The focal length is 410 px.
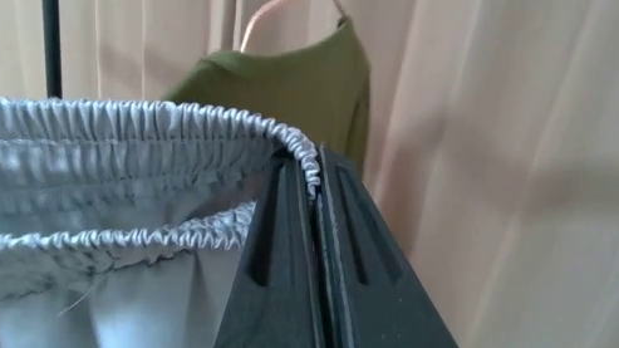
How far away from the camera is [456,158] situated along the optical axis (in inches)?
21.84

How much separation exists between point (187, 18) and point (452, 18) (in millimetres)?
403

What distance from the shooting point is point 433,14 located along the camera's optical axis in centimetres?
51.7

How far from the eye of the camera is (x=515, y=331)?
593 mm

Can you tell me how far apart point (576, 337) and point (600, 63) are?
35.3 cm

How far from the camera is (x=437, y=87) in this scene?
0.54 m

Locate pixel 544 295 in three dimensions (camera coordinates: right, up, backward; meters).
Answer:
(0.312, -0.163, -0.564)

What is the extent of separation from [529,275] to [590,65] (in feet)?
0.89

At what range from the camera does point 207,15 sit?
63.6 cm

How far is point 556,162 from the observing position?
51.0 cm

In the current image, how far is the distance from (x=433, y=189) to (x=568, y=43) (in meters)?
0.23

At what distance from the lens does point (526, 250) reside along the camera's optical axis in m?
0.55

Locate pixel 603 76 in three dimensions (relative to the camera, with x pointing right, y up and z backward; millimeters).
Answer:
(319, 107, -466)

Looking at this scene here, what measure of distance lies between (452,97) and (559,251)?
9.43 inches

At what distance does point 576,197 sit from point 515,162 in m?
0.08

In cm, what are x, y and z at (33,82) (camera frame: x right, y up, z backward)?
(-59.8, 19.9, -83.1)

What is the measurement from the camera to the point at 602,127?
48.1cm

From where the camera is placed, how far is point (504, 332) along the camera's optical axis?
1.970ft
